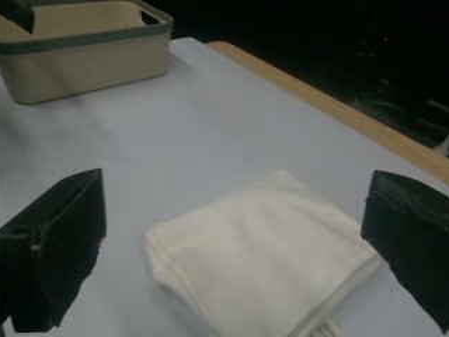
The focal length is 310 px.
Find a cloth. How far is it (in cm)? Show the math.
Location: (271, 256)
Endpoints: (208, 203), (324, 320)
Size in pixels = √((324 - 208)² + (320 - 203)²) = 165 px
Actual size ≈ 12.7 cm
Depth = focal length · actual size / size in pixels = 310 · 12.7 / 165 = 23.9 cm
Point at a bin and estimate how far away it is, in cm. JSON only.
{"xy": [77, 45], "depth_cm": 40.2}
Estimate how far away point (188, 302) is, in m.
0.22
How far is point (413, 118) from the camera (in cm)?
174.6
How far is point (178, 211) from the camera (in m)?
0.30
